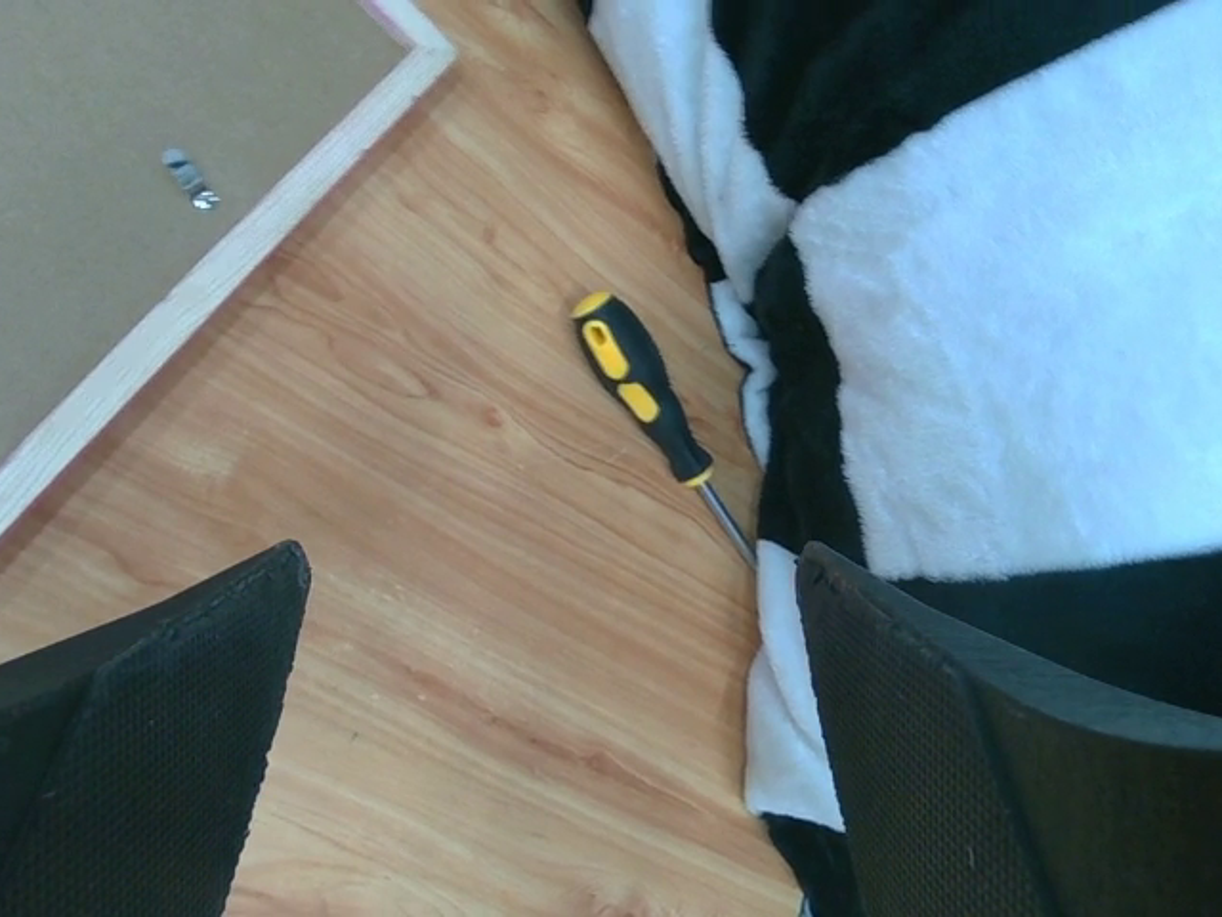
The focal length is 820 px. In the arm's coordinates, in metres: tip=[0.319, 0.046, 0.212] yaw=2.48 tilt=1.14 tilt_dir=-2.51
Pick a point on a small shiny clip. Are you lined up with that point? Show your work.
Small shiny clip: pixel (188, 176)
Where the gripper would land if lowered vertically: (306, 590)
Offset right in the picture ≈ -0.056 m
Offset up in the picture ≈ 0.150 m
Picture right, in the arm's axes = (cos(yaw), sin(yaw)) = (cos(2.48), sin(2.48)) = (-0.789, 0.614)
Picture up, in the arm's axes = (-sin(yaw), cos(yaw)) = (-0.614, -0.789)
Move = offset right * picture right + offset up * picture up = -0.056 * (-0.789, 0.614) + 0.150 * (-0.614, -0.789) = (-0.048, -0.153) m
New position = tip + move = (0.319, 0.046) + (-0.048, -0.153) = (0.271, -0.107) m
Length of the move = sqrt((-0.048)^2 + (-0.153)^2) = 0.160 m
Lined up (within 0.02 m)? 0.160 >= 0.02, so no
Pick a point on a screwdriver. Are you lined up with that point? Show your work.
Screwdriver: pixel (615, 339)
Where the gripper would land if lowered vertically: (306, 590)
Offset right in the picture ≈ 0.118 m
Offset up in the picture ≈ 0.111 m
Picture right, in the arm's axes = (cos(yaw), sin(yaw)) = (cos(2.48), sin(2.48)) = (-0.789, 0.614)
Picture up, in the arm's axes = (-sin(yaw), cos(yaw)) = (-0.614, -0.789)
Move = offset right * picture right + offset up * picture up = 0.118 * (-0.789, 0.614) + 0.111 * (-0.614, -0.789) = (-0.161, -0.015) m
New position = tip + move = (0.319, 0.046) + (-0.161, -0.015) = (0.158, 0.031) m
Length of the move = sqrt((-0.161)^2 + (-0.015)^2) = 0.162 m
Lined up (within 0.02 m)? 0.162 >= 0.02, so no
